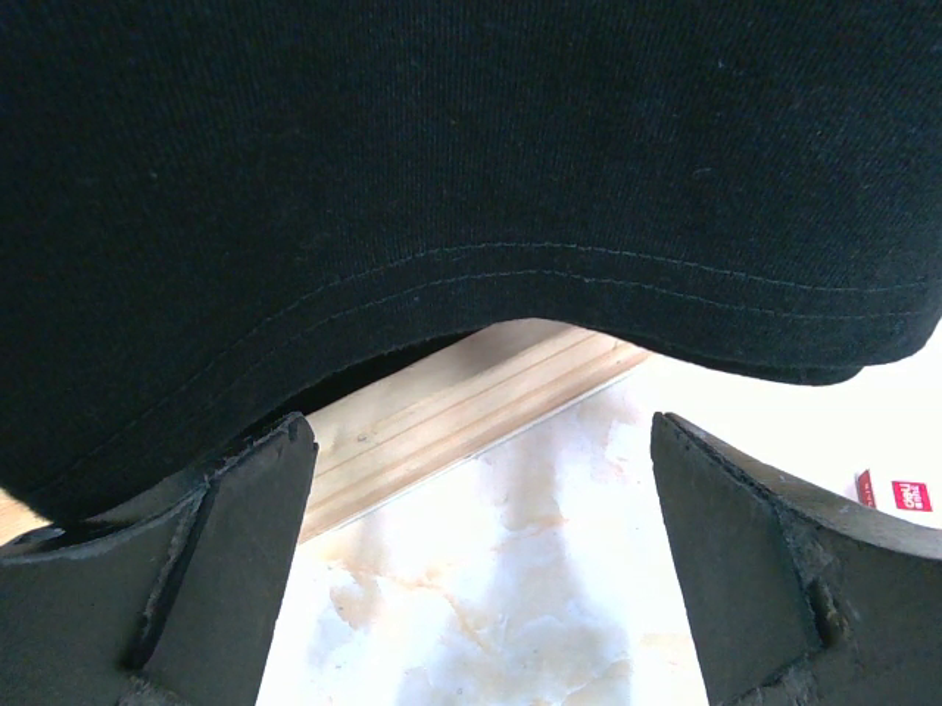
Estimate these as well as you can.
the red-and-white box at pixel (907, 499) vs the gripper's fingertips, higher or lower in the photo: lower
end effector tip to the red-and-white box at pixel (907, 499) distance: 15.0 centimeters
